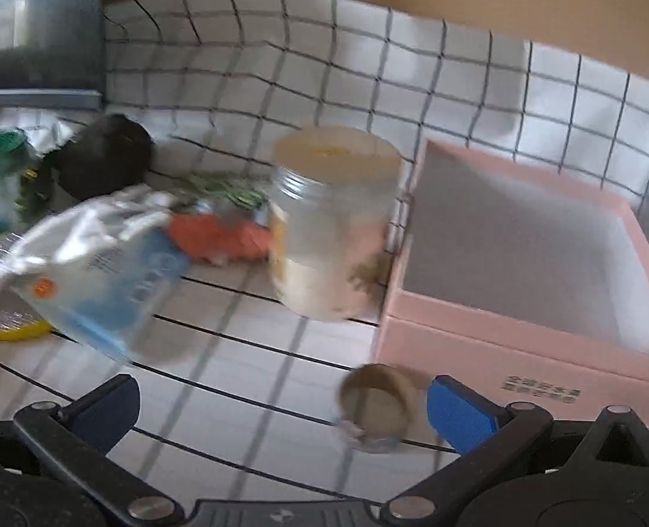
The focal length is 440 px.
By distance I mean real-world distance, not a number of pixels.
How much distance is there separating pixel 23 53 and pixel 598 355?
18.62 inches

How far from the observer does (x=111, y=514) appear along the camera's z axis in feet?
0.170

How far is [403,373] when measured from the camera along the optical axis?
0.757 feet

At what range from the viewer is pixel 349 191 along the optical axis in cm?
22.0

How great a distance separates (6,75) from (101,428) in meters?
0.383

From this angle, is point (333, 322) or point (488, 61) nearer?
point (333, 322)

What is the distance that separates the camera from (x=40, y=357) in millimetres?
235

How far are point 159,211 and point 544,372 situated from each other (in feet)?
0.863

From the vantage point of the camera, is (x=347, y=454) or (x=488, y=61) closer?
(x=347, y=454)

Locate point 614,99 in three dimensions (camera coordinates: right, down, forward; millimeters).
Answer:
(257, -143, 304)

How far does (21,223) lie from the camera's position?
0.958 feet

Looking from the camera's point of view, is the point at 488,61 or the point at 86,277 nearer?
the point at 86,277

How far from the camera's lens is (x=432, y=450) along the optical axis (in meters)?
0.214

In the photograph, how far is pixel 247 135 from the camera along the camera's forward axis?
36.8 cm

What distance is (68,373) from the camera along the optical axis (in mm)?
229

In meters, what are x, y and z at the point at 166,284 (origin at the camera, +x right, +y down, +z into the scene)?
(-0.104, 0.013, 0.277)

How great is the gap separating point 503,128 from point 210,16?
280mm

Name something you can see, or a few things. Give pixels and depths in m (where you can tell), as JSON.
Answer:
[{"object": "orange soft toy", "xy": [216, 239], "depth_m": 0.303}, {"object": "tape roll", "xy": [376, 407], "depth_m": 0.229}, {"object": "clear jar", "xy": [335, 224]}, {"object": "open pink box", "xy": [537, 277], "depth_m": 0.326}, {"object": "blue tissue pack", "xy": [104, 277], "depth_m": 0.246}]
